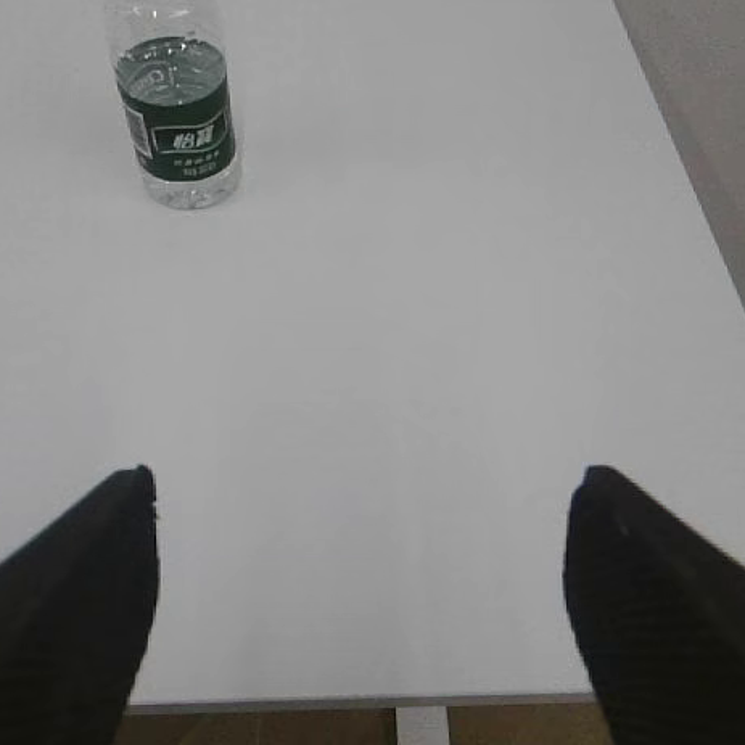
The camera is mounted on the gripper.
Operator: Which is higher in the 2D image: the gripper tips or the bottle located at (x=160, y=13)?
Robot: the bottle located at (x=160, y=13)
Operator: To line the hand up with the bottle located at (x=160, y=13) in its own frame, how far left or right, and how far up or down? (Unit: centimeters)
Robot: left by 9.2cm, up by 5.3cm
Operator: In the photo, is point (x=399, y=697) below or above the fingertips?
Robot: below
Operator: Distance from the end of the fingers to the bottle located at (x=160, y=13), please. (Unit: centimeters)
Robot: approx. 34.3cm
